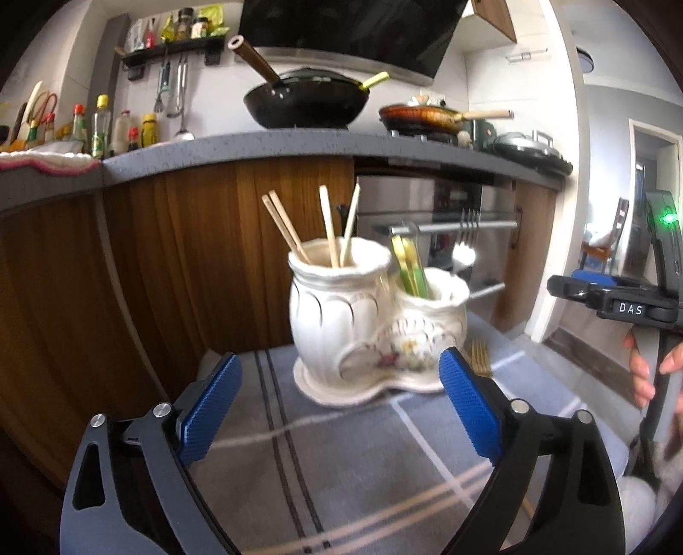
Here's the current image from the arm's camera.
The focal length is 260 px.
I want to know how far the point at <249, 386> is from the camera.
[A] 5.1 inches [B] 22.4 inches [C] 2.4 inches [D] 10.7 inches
[D]
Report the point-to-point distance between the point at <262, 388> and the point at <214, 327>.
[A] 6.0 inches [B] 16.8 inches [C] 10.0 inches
[C]
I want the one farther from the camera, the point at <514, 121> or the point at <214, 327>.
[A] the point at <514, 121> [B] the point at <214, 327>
[A]
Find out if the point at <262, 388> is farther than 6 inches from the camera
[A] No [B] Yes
[B]
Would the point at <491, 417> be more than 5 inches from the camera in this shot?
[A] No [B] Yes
[A]
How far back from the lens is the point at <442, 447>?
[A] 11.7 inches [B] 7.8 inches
[B]
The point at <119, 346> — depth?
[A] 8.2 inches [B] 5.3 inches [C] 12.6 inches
[C]
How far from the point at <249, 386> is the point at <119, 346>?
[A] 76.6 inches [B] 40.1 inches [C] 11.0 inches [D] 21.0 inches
[C]
